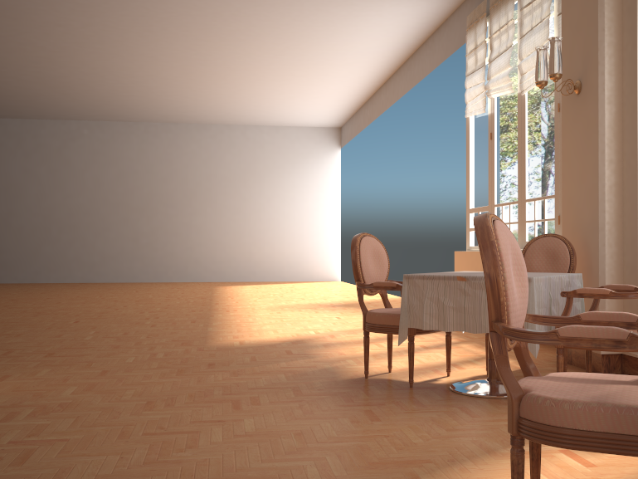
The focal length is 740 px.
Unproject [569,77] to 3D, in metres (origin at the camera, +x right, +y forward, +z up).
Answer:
(1.79, 5.22, 1.16)

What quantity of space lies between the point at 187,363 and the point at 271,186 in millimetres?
13785

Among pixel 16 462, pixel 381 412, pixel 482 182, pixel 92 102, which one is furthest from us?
pixel 92 102

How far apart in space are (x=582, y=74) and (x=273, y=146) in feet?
46.9

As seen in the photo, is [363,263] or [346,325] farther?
[346,325]

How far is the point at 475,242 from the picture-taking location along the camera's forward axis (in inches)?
341

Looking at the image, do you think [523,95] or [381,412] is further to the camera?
[523,95]

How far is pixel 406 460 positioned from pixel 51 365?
10.7 feet

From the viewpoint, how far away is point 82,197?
18.3m

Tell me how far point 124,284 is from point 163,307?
7460mm

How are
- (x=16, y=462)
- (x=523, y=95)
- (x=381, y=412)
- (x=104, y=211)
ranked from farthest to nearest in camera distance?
1. (x=104, y=211)
2. (x=523, y=95)
3. (x=381, y=412)
4. (x=16, y=462)

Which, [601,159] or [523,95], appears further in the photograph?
[523,95]

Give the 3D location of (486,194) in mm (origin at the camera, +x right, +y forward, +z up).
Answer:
(1903, 8301, 509)

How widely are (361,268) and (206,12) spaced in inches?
252

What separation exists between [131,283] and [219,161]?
147 inches

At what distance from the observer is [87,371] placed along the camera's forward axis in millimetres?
4986

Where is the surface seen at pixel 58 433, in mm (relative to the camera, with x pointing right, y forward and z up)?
(-1156, 3301, -862)

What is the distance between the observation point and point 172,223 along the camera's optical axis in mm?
18592

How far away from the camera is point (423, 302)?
13.4 ft

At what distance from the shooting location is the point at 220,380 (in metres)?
4.61

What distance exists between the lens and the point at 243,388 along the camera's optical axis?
4363 mm

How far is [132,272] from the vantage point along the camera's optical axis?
18439 mm

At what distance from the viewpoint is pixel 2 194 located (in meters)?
18.1
